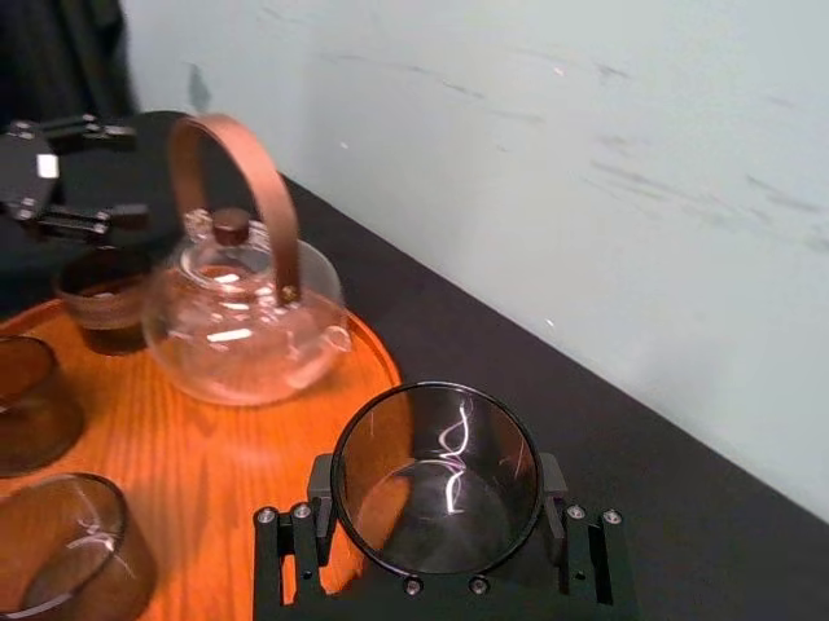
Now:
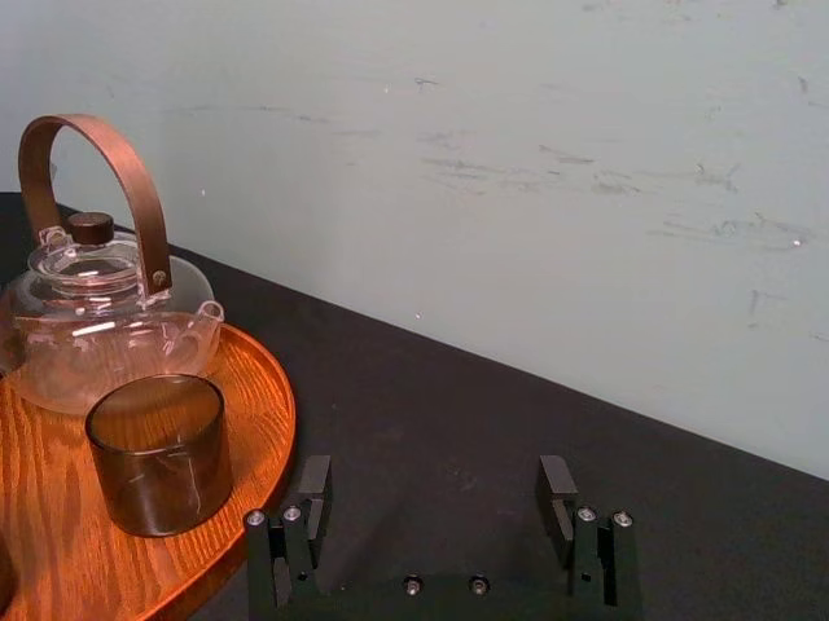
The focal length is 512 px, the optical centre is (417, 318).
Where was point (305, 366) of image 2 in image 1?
[424, 369]
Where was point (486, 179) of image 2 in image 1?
[665, 201]
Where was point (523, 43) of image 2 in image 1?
[763, 39]
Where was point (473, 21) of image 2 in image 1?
[695, 0]
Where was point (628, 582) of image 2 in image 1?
on the gripper
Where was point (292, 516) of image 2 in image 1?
on the gripper
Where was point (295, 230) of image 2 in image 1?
[432, 205]
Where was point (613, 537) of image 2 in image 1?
on the gripper
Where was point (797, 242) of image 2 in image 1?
out of view
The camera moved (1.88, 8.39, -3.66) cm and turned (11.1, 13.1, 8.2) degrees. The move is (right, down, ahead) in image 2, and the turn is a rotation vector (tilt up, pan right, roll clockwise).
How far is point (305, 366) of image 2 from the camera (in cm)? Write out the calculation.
Match in image 1: (424, 369)
Lens distortion: small
Corrected for the turn = (424, 369) rotated by (-11.1, -13.1, -8.2) degrees = (318, 482)
Disparity in y = 482 - 366 = 116 px
Pixels from centre = 482 - 318 = 164 px
Depth = (focal length · move down - pixels from centre · move ahead) / disparity = (512 · 8.39 - 164 · (-3.66)) / 116 = (4295.68 - (-600.24)) / 116 = 4895.92 / 116 = 42.2 cm
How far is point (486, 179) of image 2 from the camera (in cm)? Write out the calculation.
Match in image 1: (665, 201)
Lens distortion: small
Corrected for the turn = (665, 201) rotated by (-11.1, -13.1, -8.2) degrees = (518, 284)
Disparity in y = 284 - 179 = 105 px
Pixels from centre = 284 - 318 = -34 px
Depth = (focal length · move down - pixels from centre · move ahead) / disparity = (512 · 8.39 - (-34) · (-3.66)) / 105 = (4295.68 - 124.44) / 105 = 4171.24 / 105 = 39.7 cm
